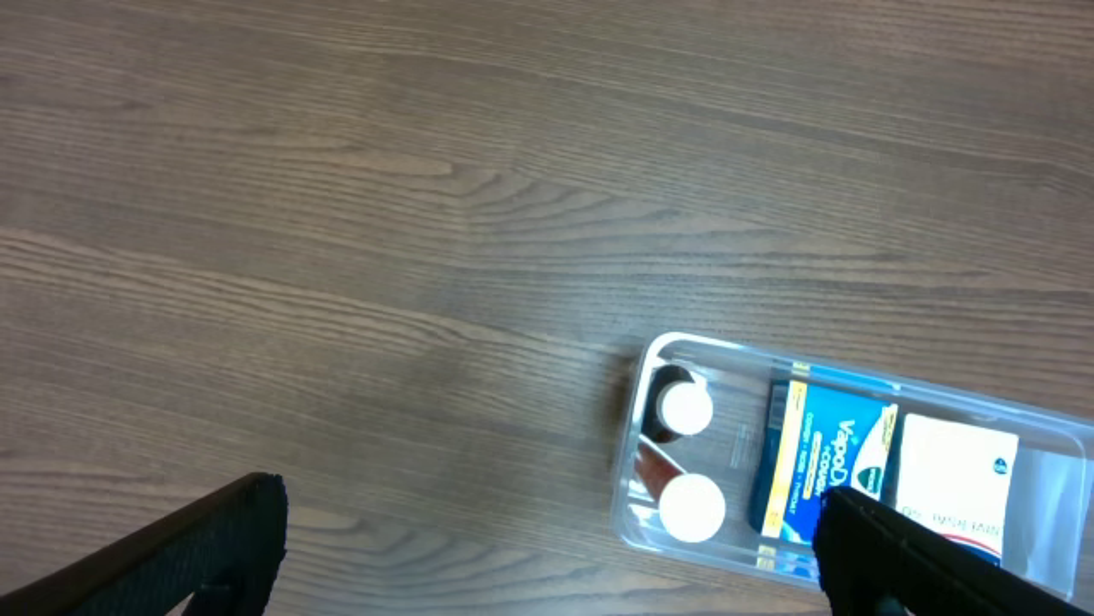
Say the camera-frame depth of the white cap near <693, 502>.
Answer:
29 cm
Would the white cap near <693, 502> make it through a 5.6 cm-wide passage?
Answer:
yes
